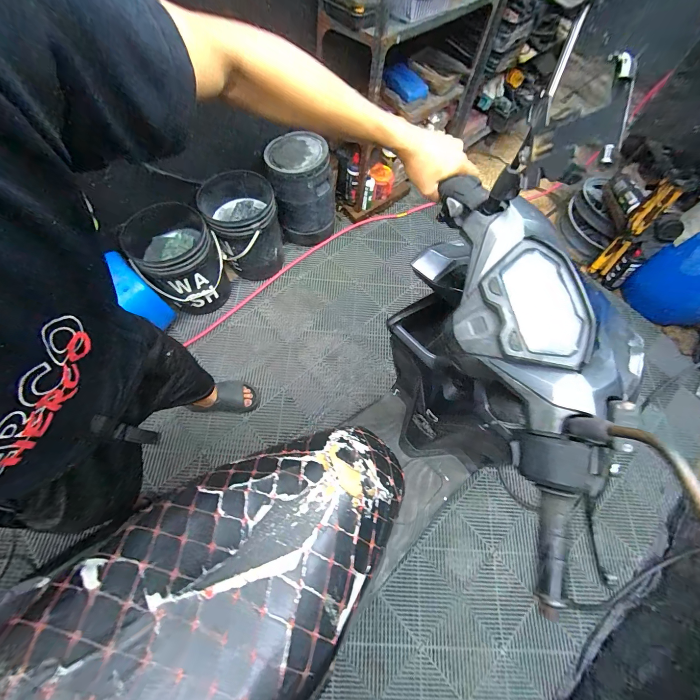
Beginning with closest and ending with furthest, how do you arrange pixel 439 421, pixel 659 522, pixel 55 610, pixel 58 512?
pixel 55 610
pixel 58 512
pixel 439 421
pixel 659 522

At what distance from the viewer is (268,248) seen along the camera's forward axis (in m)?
1.351

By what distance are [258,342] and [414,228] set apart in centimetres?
100.5

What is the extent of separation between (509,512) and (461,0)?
1911 millimetres

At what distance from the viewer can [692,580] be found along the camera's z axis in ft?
3.510

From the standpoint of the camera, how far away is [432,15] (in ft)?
3.501

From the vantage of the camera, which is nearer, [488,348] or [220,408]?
[488,348]

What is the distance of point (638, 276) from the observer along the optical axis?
1.475 metres

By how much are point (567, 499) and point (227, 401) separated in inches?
45.94

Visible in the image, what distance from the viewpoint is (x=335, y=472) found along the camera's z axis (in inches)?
21.01

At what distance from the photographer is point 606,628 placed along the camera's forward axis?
3.530 ft

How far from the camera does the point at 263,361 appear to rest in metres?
1.388

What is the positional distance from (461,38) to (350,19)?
0.740 m

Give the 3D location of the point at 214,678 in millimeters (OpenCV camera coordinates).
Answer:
(-169, 410, 391)

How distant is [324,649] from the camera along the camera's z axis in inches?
17.91

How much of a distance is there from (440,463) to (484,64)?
71.74 inches

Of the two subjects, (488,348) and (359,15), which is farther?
(359,15)

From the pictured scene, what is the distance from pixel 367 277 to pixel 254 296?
22.02 inches

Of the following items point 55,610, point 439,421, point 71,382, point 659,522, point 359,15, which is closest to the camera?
point 71,382

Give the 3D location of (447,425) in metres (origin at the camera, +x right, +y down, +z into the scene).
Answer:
(0.245, 0.188, 0.784)

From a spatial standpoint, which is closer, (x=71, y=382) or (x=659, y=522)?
(x=71, y=382)

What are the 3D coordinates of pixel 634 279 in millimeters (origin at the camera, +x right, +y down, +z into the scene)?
(1352, -336, 1488)

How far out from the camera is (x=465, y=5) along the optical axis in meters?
1.150
